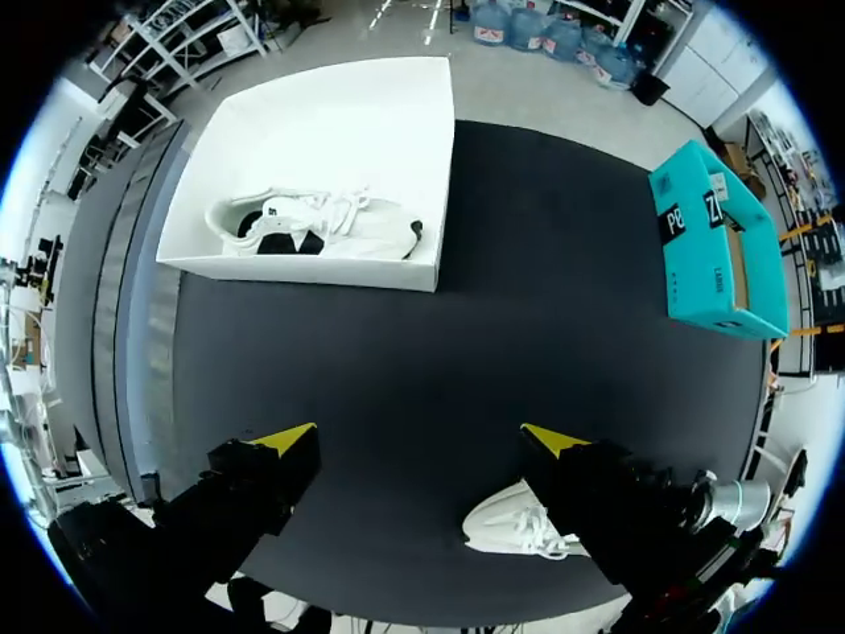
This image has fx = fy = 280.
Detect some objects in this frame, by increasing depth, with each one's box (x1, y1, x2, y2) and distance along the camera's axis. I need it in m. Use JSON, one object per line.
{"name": "white sneaker", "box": [462, 481, 589, 560], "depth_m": 0.277}
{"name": "white sneaker", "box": [206, 189, 422, 260], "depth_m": 0.294}
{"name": "white shoe box", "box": [157, 57, 454, 292], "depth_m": 0.380}

